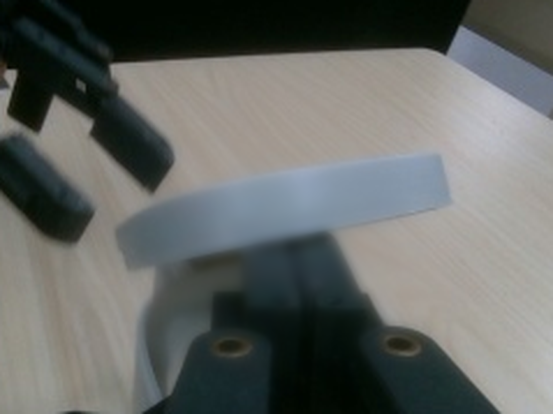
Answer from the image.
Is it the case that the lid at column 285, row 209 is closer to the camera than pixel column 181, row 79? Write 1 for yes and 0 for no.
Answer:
1
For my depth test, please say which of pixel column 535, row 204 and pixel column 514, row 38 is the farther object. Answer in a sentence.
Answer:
Of pixel column 535, row 204 and pixel column 514, row 38, the one with the larger depth is pixel column 514, row 38.
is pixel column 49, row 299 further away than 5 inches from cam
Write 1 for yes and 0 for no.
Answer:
1
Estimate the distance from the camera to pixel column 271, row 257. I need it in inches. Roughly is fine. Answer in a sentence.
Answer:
Pixel column 271, row 257 sits 4 inches from the camera.
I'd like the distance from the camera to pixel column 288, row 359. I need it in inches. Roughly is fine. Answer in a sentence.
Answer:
The distance between the camera and pixel column 288, row 359 comes out to 3 inches.
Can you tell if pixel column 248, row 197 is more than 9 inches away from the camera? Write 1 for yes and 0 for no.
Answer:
0
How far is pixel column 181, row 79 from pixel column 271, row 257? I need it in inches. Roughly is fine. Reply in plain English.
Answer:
Straight-line distance, pixel column 181, row 79 to pixel column 271, row 257: 16 inches.
